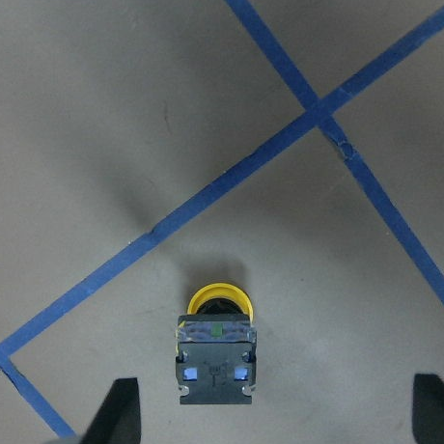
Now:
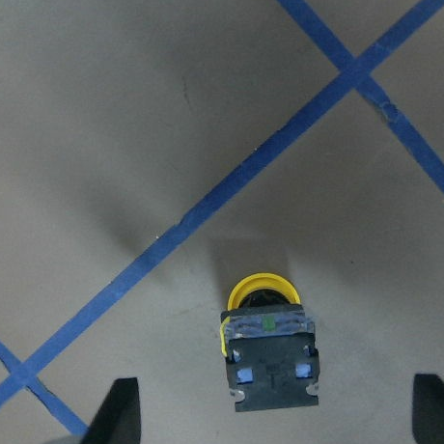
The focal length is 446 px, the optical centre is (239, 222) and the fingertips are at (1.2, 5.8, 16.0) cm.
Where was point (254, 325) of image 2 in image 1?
[204, 331]
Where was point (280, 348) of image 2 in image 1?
[222, 353]
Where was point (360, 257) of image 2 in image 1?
[310, 275]
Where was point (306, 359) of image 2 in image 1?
[244, 364]
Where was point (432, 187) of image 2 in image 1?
[379, 220]
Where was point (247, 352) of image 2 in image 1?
[194, 354]
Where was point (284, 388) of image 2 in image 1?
[223, 387]
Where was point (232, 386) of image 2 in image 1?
[179, 382]
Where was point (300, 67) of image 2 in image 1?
[271, 102]
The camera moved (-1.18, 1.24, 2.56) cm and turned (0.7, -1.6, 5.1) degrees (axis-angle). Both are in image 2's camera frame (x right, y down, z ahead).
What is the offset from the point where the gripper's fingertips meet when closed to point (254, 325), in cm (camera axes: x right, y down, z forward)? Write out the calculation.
Same point in image 1: (204, 331)
Lens distortion: small
Corrected for the turn = (204, 331) rotated by (-0.7, 1.6, -5.1) degrees = (226, 339)
Shift in x = 226 − 254 = -28 px
Pixels from centre = 226 − 239 = -13 px
Depth = (focal length × move right − pixels from centre × move ahead) ÷ shift = (446 × (-1.18) − (-13) × 2.56) ÷ (-28) = (-526.28 − (-33.28)) ÷ (-28) = -493 ÷ (-28) = 17.6 cm
Right of the camera = (x − centre x) × depth ÷ focal length = (254 − 239) × 17.6 ÷ 446 = 0.6 cm
Down from the camera = (y − centre y) × depth ÷ focal length = (325 − 222) × 17.6 ÷ 446 = 4.1 cm
From the fingertips = (right, down, depth) − fingertips = (0.6, 4.1, 17.6) − (1.2, 5.8, 16.0) = (-0.6, -1.7, 1.6) cm
Between the fingers? no
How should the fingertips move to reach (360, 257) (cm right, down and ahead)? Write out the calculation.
Same point in image 1: (310, 275)
Lens distortion: small
Corrected for the turn = (310, 275) rotated by (-0.7, 1.6, -5.1) degrees = (328, 274)
Shift in x = 328 − 360 = -32 px
Pixels from centre = 328 − 239 = 89 px
Depth = (focal length × move right − pixels from centre × move ahead) ÷ shift = (446 × (-1.18) − 89 × 2.56) ÷ (-32) = (-526.28 − 227.84) ÷ (-32) = -754.12 ÷ (-32) = 23.6 cm
Right of the camera = (x − centre x) × depth ÷ focal length = (360 − 239) × 23.6 ÷ 446 = 6.4 cm
Down from the camera = (y − centre y) × depth ÷ focal length = (257 − 222) × 23.6 ÷ 446 = 1.9 cm
From the fingertips = (right, down, depth) − fingertips = (6.4, 1.9, 23.6) − (1.2, 5.8, 16.0) = (5.2, -3.9, 7.6) cm
Between the fingers? no
